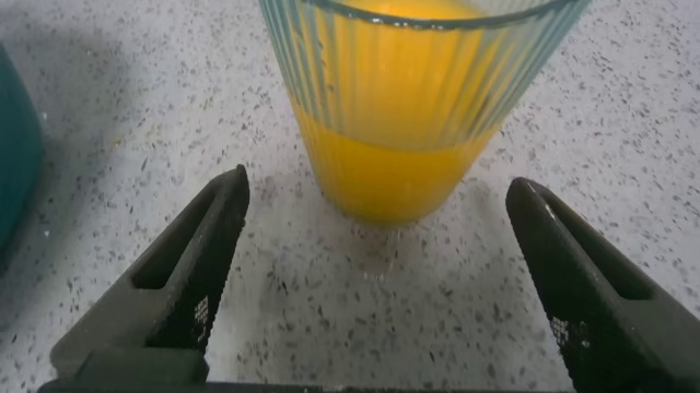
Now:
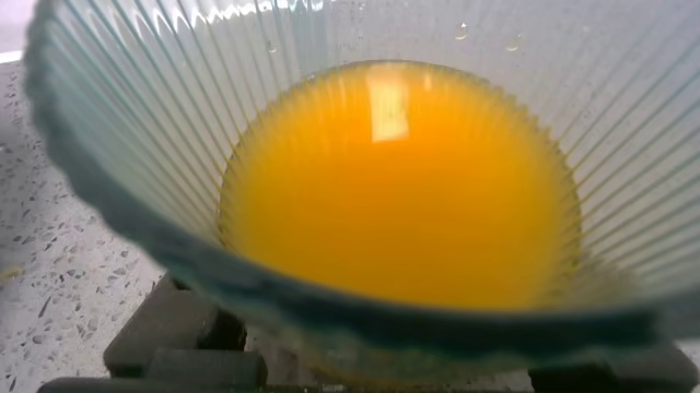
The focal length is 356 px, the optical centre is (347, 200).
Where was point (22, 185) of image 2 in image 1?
[111, 80]
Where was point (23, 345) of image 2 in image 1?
[134, 186]
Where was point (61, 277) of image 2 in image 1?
[153, 145]
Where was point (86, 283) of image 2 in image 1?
[173, 149]
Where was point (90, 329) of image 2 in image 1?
[179, 178]
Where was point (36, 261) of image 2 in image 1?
[133, 133]
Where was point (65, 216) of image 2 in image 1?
[148, 104]
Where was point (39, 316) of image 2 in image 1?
[142, 169]
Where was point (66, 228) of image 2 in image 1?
[151, 112]
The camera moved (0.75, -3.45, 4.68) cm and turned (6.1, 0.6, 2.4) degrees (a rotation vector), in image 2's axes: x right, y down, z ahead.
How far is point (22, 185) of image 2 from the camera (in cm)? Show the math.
In image 1: (111, 80)
Lens distortion: small
Without the rotation = (111, 80) rotated by (-6.1, -0.6, -2.4) degrees = (108, 130)
Parallax in x = 108 - 22 = 86 px
Pixels from centre = 108 - 347 = -239 px
Depth = (focal length * move right - pixels from centre * move ahead) / parallax = (356 * 0.75 - (-239) * 4.68) / 86 = (267 - (-1118.52)) / 86 = 1385.52 / 86 = 16.1 cm
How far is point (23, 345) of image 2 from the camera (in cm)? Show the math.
In image 1: (134, 186)
Lens distortion: small
Without the rotation = (134, 186) rotated by (-6.1, -0.6, -2.4) degrees = (129, 233)
Parallax in y = 233 - 345 = -112 px
Pixels from centre = 233 - 200 = 33 px
Depth = (focal length * move down - pixels from centre * move ahead) / parallax = (356 * (-3.45) - 33 * 4.68) / (-112) = (-1228.2 - 154.44) / (-112) = -1382.64 / (-112) = 12.3 cm
